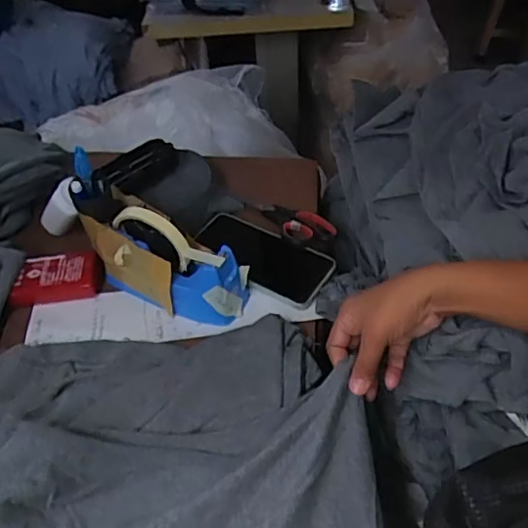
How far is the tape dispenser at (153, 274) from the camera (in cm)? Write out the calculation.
Opposite edges: (79, 218), (248, 297)
Physical size ≈ 19.5 cm
Apparent size = √((248 − 79)² + (297 − 218)²) = 187 px
Focal length ≈ 540 px
Depth = focal length × physical size ÷ apparent size = 540 × 19.5 ÷ 187 = 56.3 cm
